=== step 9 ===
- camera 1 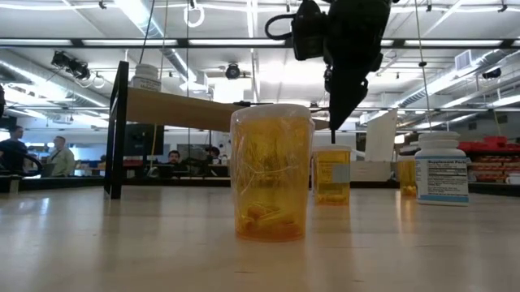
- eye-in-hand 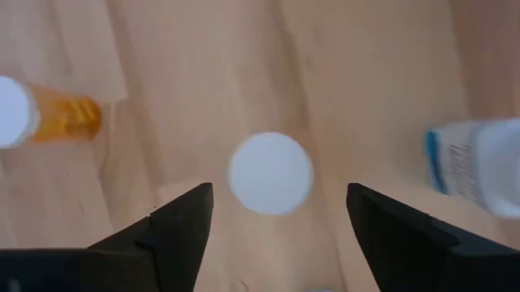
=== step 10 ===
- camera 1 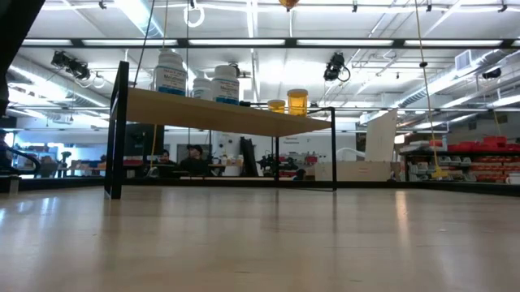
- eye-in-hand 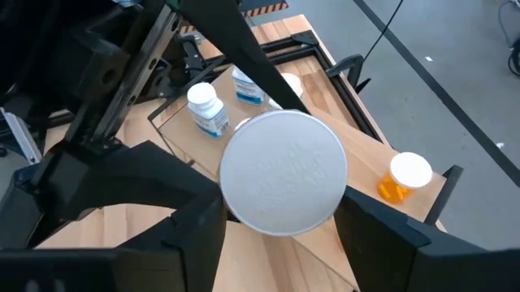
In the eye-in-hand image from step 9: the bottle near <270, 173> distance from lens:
14 centimetres.
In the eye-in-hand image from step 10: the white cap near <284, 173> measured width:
4 centimetres.
